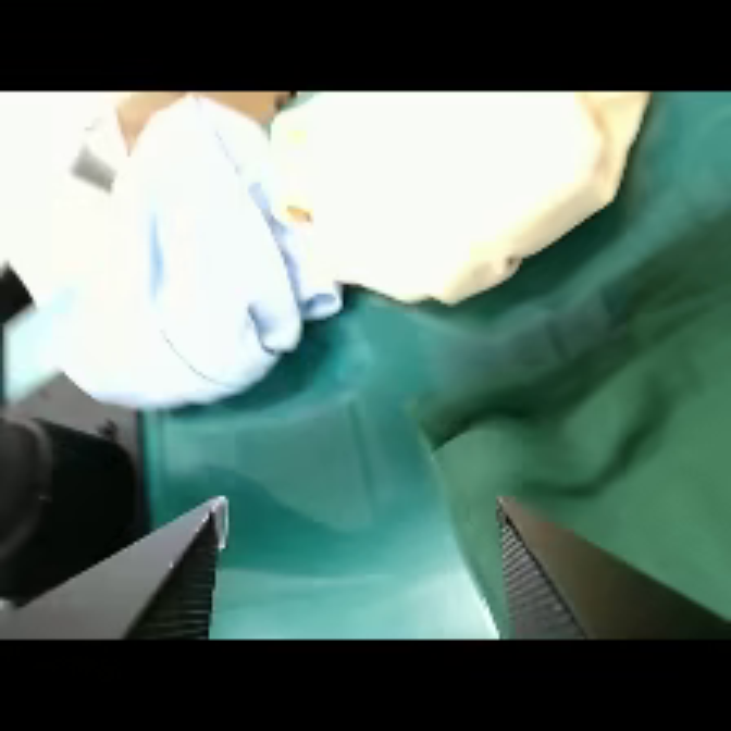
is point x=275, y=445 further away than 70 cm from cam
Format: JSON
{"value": false}
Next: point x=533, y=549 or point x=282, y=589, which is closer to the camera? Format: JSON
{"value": "point x=533, y=549"}
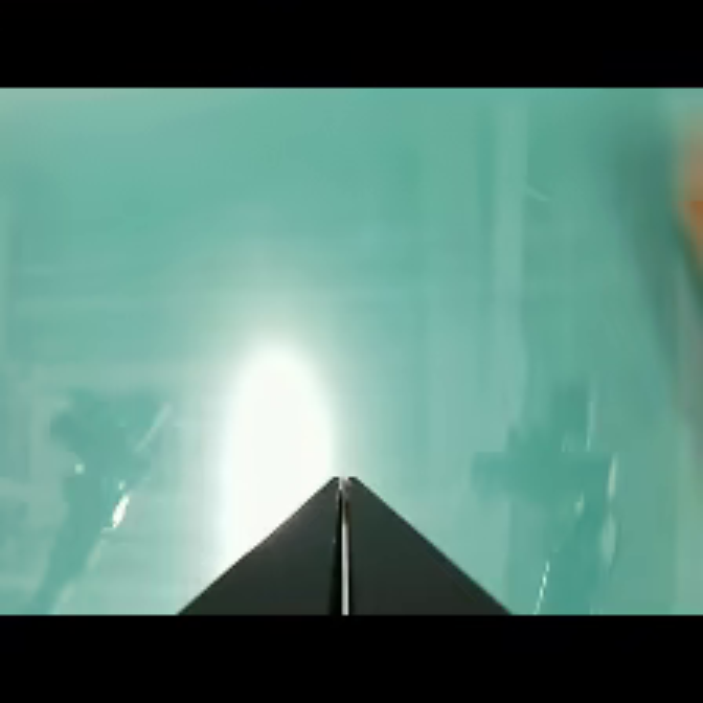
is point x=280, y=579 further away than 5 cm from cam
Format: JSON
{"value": true}
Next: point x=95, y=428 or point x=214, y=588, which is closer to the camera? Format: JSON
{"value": "point x=214, y=588"}
